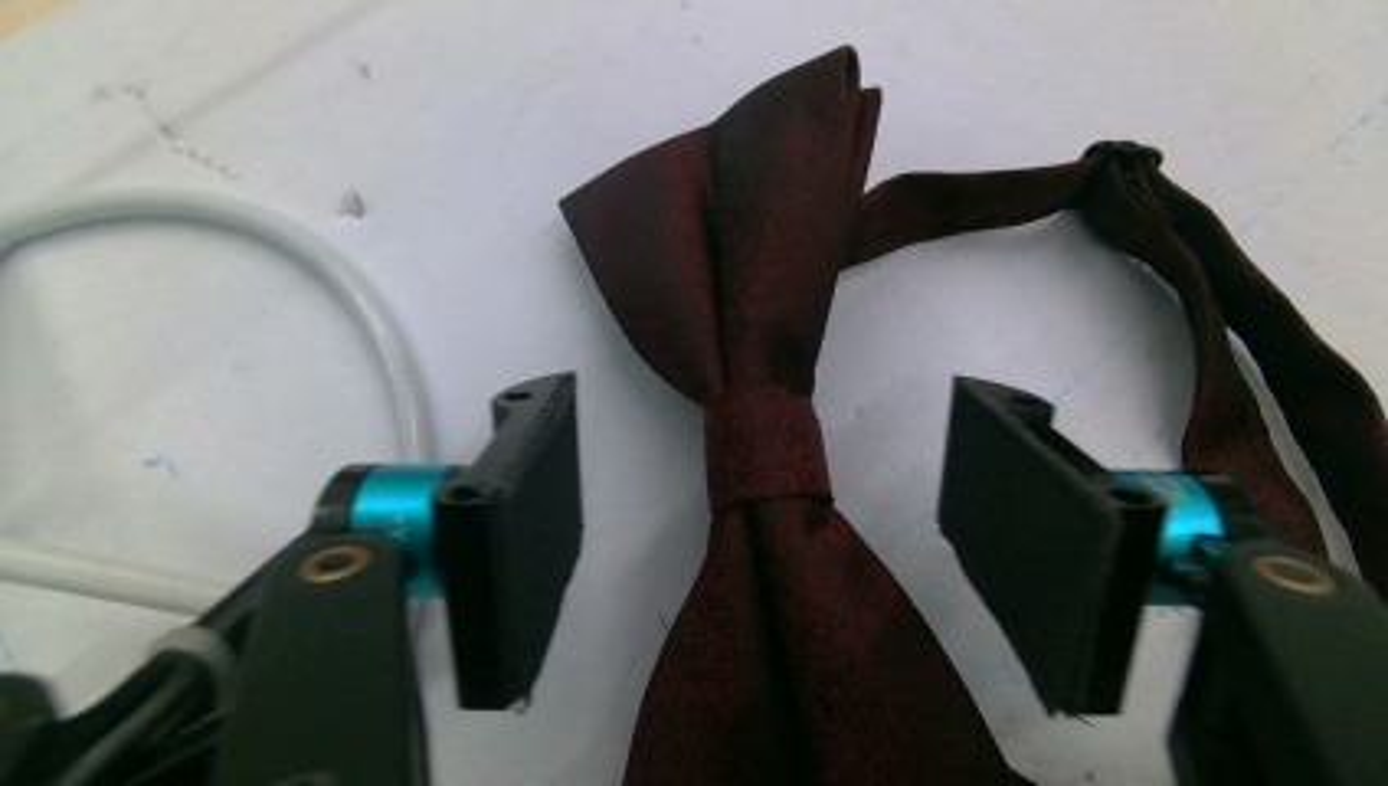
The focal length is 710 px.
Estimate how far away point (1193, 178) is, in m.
0.131
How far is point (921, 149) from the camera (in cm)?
13.7
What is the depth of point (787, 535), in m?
0.079
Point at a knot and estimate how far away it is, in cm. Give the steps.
Position in the image: (764, 440)
Edge pixels: (707, 452), (821, 438)
Size in the image = √((821 - 707)² + (452 - 438)²) = 115 px
Real size ≈ 1.4 cm
Depth = focal length · real size / size in the image = 710 · 1.4 / 115 = 8.6 cm
